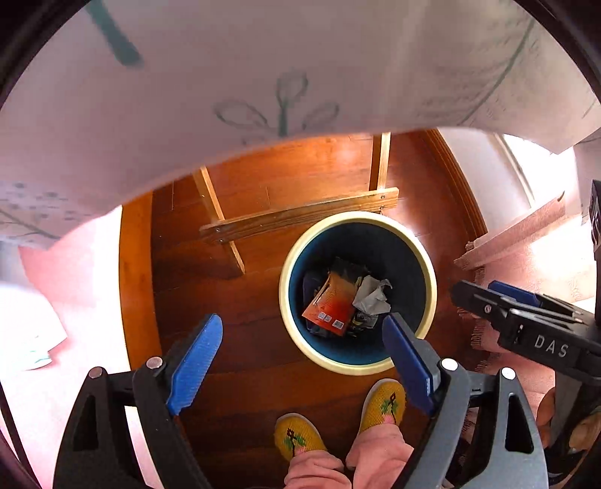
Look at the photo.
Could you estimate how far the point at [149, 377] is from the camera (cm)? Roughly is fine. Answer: approx. 6 cm
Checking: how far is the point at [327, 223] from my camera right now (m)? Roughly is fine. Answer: approx. 0.32 m
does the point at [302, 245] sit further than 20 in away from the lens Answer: no
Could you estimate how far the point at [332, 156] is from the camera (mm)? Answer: approx. 661 mm
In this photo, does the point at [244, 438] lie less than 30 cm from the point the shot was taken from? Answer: no
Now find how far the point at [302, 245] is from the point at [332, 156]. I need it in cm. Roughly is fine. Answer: approx. 46 cm
